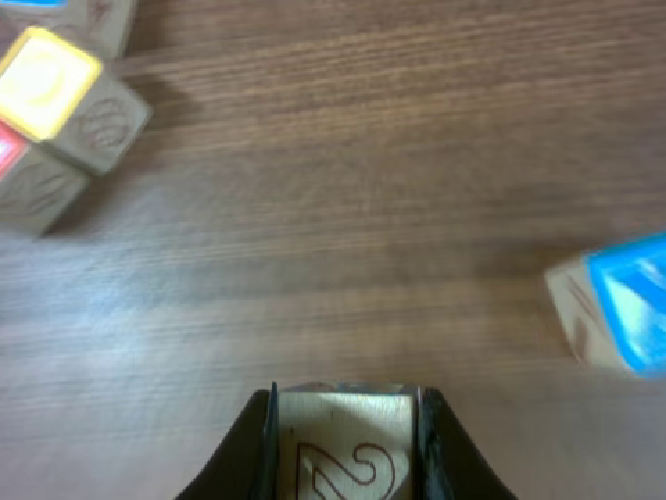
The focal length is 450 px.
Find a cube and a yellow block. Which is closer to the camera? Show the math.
Cube: at (651, 318), depth ~ 10.9 cm
Yellow block: at (43, 77), depth ~ 13.8 cm
Compare the depths: 10.9 < 13.8
Closer: cube
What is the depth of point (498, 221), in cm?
14.7
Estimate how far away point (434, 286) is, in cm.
14.5
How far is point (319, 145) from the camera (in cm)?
15.8
